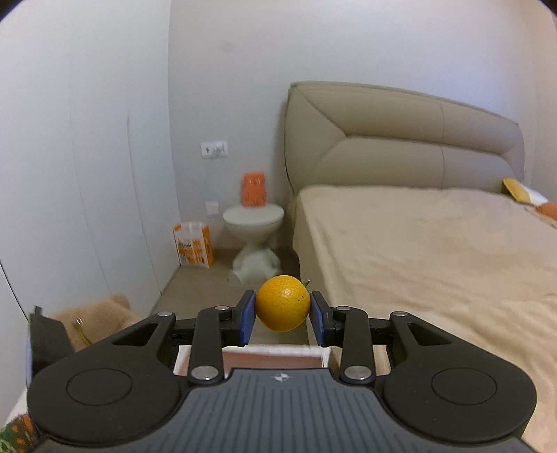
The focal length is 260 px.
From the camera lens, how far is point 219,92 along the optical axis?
52.37 inches

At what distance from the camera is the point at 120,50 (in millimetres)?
759

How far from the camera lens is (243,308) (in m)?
0.11

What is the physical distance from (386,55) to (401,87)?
0.730 feet

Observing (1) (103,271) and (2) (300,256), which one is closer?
(1) (103,271)

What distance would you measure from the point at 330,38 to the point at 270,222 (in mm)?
1138

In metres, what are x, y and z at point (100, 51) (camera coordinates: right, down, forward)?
(-0.714, -0.719, 0.631)

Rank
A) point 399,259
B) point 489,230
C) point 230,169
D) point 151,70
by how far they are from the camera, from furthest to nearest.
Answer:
point 230,169 > point 151,70 > point 489,230 > point 399,259

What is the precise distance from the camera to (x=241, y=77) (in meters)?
1.29

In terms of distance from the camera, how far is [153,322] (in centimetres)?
8.0

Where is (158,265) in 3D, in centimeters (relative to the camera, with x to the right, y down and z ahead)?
(-70.2, 17.4, 135.7)

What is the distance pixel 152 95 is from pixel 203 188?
0.68 m

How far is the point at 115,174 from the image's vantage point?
91.9 cm

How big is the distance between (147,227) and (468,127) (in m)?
1.99

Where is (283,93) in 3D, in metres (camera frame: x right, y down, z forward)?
(0.009, -0.807, 1.333)

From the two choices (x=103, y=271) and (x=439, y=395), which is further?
(x=103, y=271)

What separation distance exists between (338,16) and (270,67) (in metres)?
0.54

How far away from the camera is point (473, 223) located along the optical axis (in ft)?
2.80

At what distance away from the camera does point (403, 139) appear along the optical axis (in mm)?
1296

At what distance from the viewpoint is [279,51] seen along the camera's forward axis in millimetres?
1218

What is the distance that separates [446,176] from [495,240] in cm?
73.9

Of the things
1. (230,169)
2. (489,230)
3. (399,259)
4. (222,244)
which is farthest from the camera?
(222,244)

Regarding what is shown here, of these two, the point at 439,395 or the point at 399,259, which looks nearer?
the point at 439,395
